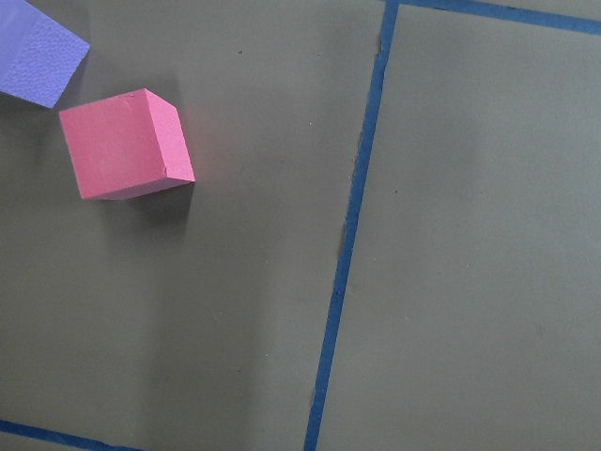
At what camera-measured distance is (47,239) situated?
35.5 centimetres

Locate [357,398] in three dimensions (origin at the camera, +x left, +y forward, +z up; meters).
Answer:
(-0.044, 0.347, -0.139)

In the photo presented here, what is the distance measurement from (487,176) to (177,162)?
233 millimetres

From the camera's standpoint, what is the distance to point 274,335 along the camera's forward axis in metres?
0.348

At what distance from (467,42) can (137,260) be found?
308 mm

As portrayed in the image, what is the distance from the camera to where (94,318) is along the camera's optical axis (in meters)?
0.356

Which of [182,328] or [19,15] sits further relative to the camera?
[182,328]

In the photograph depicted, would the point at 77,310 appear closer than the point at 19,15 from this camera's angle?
No

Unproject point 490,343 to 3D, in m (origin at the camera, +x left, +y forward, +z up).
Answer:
(-0.147, 0.339, -0.093)

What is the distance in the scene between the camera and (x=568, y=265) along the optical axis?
0.332 m

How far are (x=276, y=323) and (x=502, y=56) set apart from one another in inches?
10.59

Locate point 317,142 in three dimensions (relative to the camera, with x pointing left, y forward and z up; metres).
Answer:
(-0.013, 0.338, 0.064)

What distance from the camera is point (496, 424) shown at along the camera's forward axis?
0.342 meters

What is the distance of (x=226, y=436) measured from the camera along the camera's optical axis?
1.162ft

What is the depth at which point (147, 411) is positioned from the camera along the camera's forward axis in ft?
1.171

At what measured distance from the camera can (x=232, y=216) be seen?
345 millimetres

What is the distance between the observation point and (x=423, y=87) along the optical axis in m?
0.332

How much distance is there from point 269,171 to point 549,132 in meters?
0.215

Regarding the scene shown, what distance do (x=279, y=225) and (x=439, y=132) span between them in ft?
0.469

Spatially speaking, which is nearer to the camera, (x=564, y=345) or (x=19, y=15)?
(x=19, y=15)

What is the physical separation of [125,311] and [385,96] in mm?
269
